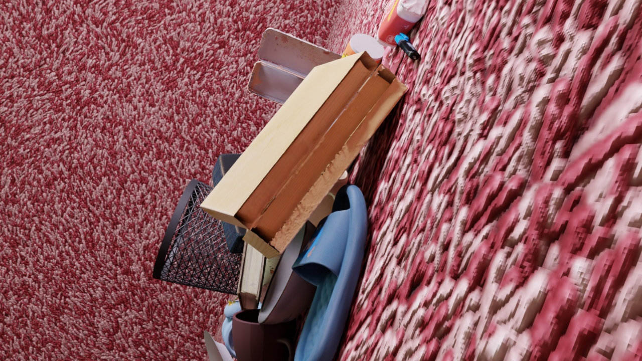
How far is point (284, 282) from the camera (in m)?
0.570
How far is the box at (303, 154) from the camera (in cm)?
55.4
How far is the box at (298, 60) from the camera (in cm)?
100.9
